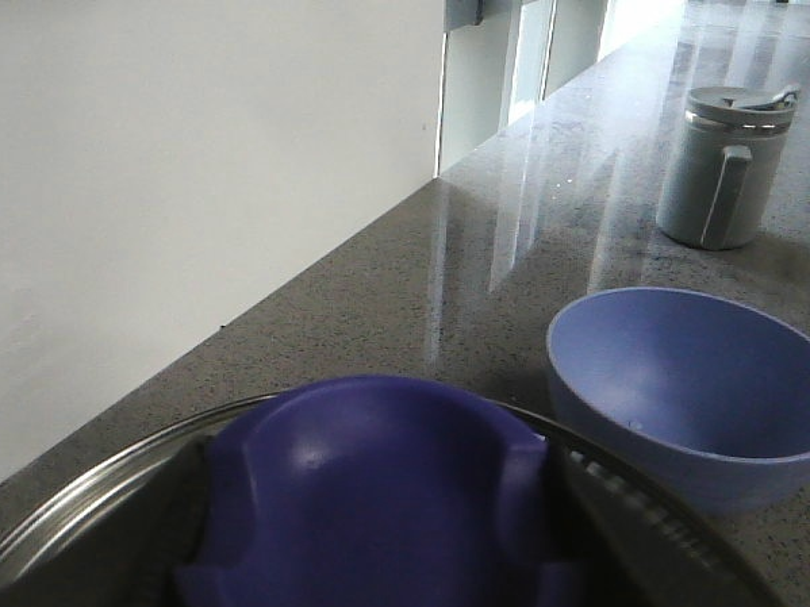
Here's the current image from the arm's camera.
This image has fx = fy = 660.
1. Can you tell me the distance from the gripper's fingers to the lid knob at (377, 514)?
1.0cm.
